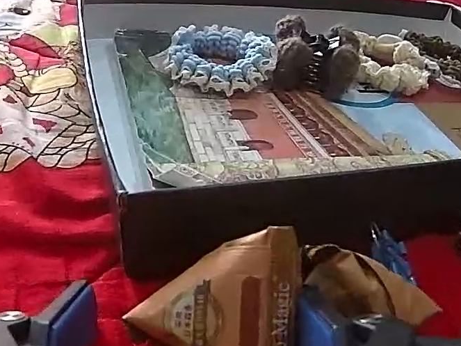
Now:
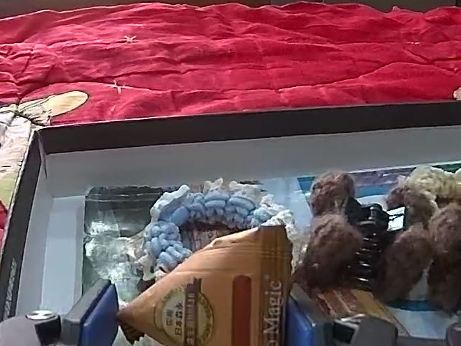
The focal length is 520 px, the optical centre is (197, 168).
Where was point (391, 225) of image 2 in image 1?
[331, 46]
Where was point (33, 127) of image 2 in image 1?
[51, 3]
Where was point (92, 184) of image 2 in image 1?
[118, 27]
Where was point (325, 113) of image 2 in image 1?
out of view
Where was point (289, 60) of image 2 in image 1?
out of view
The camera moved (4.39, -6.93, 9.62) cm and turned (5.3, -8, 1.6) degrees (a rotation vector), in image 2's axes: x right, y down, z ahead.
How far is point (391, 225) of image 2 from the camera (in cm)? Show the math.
In image 1: (331, 46)
Lens distortion: too large to triangulate
Depth ≈ 18.8 cm
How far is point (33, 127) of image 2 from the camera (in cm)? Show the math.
In image 1: (51, 3)
Lens distortion: too large to triangulate
Depth ≈ 33.6 cm
